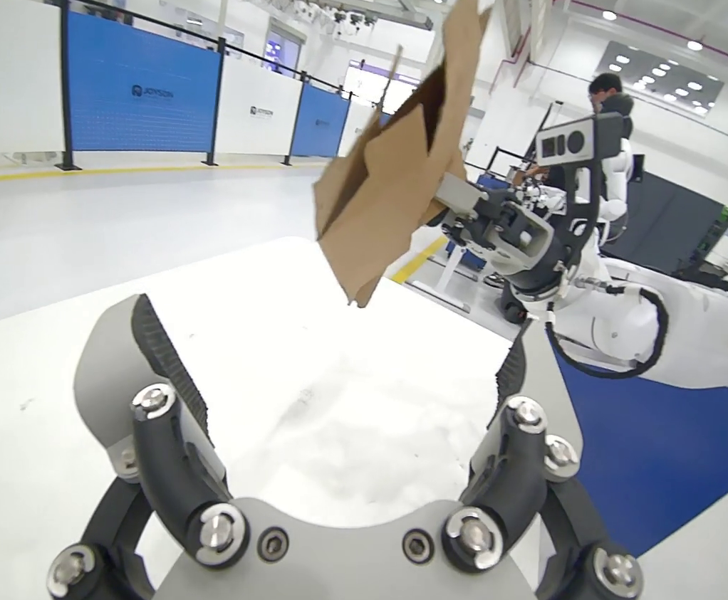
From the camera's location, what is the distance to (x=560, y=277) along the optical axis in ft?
1.045

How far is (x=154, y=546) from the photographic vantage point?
0.732ft

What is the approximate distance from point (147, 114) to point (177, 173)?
0.512 m

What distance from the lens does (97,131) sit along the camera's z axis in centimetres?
243.2

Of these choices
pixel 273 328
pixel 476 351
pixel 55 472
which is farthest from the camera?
pixel 476 351

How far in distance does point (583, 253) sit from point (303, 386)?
12.80 inches

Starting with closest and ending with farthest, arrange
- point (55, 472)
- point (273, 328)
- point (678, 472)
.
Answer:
point (55, 472) → point (273, 328) → point (678, 472)

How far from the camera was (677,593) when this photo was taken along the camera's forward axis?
1.041m

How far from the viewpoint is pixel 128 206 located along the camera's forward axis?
2.173 meters

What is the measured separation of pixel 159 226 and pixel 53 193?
73.7 centimetres

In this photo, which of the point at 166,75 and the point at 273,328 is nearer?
the point at 273,328

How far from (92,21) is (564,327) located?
326.1 cm

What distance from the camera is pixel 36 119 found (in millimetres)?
2060

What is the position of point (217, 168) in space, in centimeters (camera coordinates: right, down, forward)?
(-155.7, -140.5, 353.9)

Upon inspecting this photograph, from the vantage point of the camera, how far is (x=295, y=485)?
0.300 m

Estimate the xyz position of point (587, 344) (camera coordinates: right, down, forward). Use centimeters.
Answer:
(22.1, 4.4, 34.2)

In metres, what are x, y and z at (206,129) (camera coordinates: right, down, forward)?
(-1.551, -1.686, 3.252)

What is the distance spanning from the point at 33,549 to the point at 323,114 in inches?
207.50

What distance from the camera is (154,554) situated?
0.219 meters

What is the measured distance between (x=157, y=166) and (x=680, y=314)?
12.203 feet

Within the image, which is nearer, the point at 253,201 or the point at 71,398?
the point at 71,398

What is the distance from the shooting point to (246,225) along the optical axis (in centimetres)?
250.4

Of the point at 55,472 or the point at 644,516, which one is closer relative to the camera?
the point at 55,472
